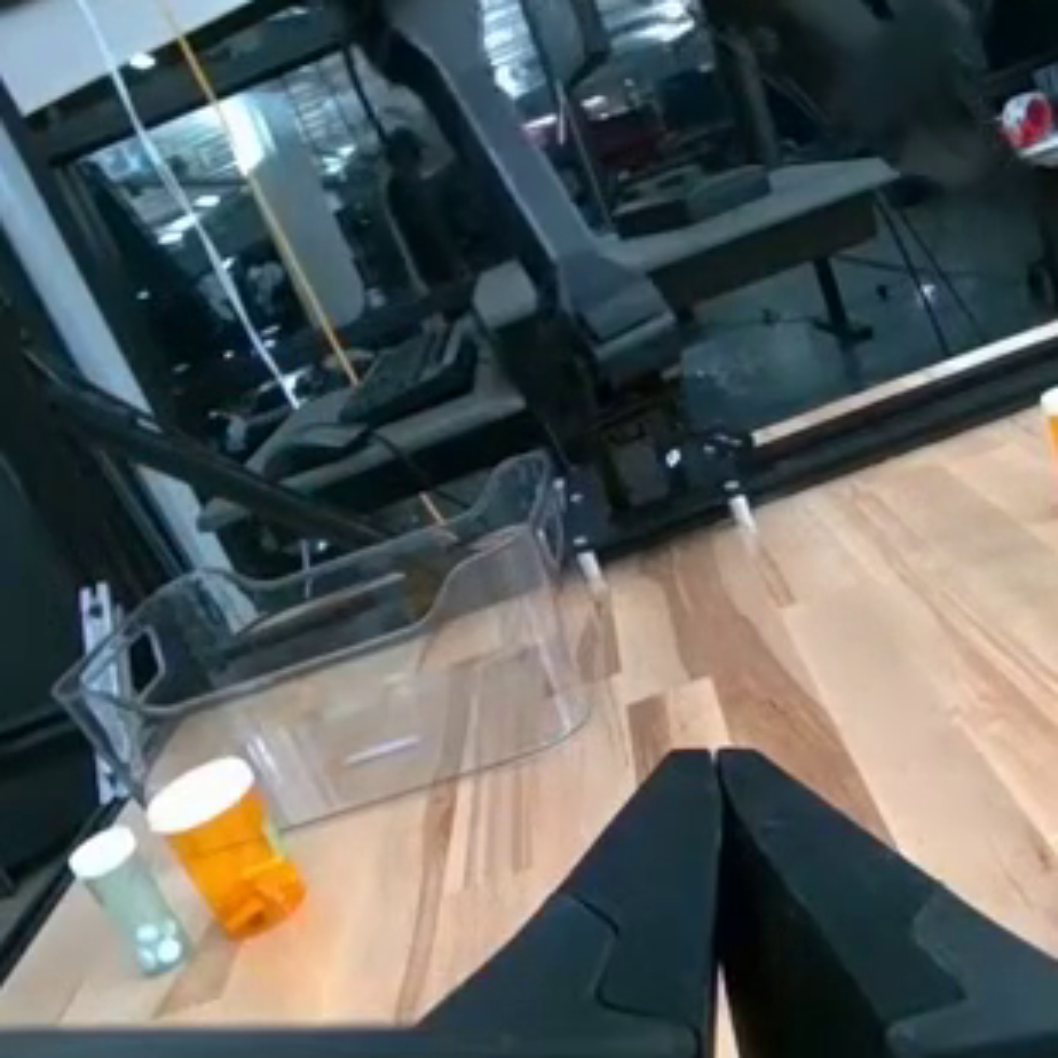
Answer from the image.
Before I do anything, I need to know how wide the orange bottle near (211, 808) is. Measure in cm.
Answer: About 3.8 cm, judging by the image.
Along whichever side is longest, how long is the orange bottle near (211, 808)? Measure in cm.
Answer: It's 7.5 cm long.
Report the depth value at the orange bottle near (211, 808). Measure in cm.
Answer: Roughly 45.1 cm.
